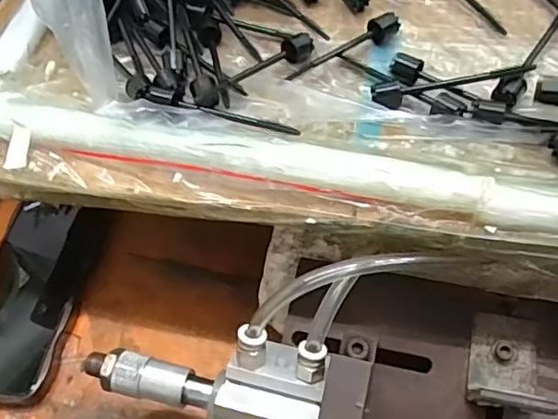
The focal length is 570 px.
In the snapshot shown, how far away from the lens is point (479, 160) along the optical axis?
0.951 feet

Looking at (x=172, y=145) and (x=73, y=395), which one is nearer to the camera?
(x=172, y=145)

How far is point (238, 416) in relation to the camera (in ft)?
0.922

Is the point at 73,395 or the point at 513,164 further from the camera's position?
the point at 73,395

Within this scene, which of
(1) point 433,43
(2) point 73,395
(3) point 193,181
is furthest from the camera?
(2) point 73,395

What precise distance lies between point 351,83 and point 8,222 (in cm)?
29.7

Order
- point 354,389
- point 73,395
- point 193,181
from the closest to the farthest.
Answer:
point 354,389 → point 193,181 → point 73,395

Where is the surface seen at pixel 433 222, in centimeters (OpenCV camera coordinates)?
(7.3, 0.6, 27.2)

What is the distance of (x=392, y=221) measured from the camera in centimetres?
27.6

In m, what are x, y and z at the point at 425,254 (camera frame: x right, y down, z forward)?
(0.074, 0.023, 0.288)

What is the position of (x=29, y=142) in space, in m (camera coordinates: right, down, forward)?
(-0.142, -0.038, 0.324)

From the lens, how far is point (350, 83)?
0.331m

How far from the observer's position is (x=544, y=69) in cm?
33.1

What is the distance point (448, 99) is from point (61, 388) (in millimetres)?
309

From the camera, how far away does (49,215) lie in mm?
597

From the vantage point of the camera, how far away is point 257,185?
11.42 inches

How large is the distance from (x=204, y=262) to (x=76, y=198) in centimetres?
13.1

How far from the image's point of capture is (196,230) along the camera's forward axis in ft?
1.422

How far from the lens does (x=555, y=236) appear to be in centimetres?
26.1

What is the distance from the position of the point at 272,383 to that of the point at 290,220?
0.270 feet

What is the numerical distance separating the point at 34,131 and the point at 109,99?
0.179 feet

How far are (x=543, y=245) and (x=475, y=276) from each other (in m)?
0.092

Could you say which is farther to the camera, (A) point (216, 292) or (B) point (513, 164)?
(A) point (216, 292)
